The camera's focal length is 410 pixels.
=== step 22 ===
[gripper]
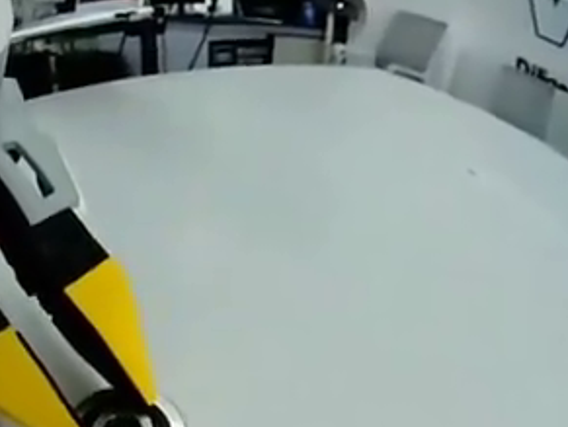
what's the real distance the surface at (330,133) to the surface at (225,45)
184.9 centimetres
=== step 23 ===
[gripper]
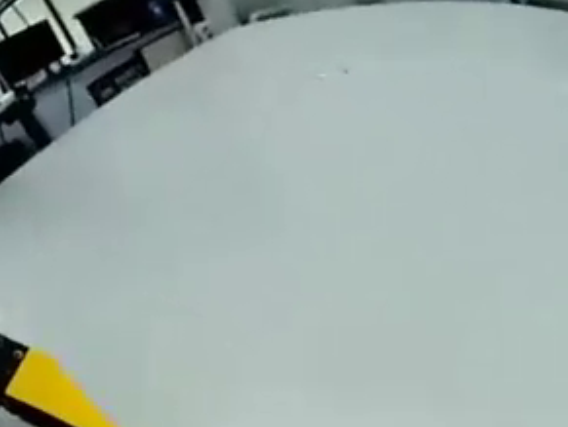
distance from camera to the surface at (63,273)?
26.3 centimetres
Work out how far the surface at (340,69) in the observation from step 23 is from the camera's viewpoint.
49.0 centimetres
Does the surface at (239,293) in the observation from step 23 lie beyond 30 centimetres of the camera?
no
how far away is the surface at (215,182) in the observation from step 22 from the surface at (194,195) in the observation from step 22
2.7 centimetres
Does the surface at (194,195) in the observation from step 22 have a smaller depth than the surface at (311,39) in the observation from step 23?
yes
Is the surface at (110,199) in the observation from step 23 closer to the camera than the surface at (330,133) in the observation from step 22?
yes
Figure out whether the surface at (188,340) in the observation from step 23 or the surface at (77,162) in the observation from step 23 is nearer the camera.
the surface at (188,340) in the observation from step 23
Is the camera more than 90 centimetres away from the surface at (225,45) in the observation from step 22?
yes
